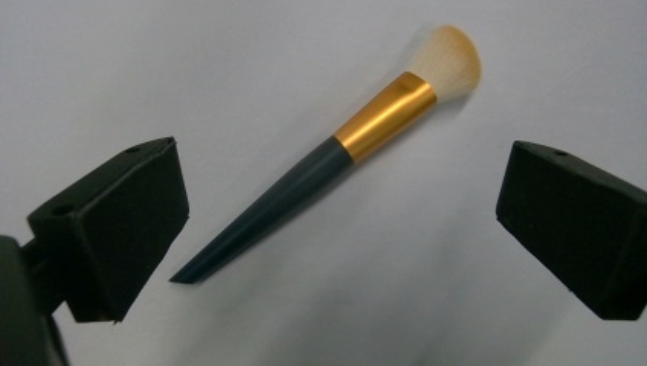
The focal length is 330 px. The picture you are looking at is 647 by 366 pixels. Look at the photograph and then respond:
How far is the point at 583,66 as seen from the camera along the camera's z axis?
0.539ft

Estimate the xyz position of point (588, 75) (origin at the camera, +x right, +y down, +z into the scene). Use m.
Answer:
(0.132, -0.054, 0.164)

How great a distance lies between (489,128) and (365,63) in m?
0.069

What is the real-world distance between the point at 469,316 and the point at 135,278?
143 millimetres

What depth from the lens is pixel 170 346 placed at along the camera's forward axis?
0.151 m

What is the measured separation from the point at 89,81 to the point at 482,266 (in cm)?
21.2

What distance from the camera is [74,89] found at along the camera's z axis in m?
0.163

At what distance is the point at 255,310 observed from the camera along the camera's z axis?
0.154m

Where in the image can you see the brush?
(336, 153)

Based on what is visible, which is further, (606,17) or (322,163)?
(606,17)

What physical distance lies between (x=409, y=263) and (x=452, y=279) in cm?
2.1

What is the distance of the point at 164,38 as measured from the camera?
0.165m

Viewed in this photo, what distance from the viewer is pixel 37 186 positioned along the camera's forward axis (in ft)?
0.519

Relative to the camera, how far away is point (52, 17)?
166 millimetres

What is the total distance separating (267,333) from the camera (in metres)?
0.153

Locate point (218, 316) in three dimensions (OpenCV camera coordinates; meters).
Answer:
(-0.049, 0.062, 0.153)
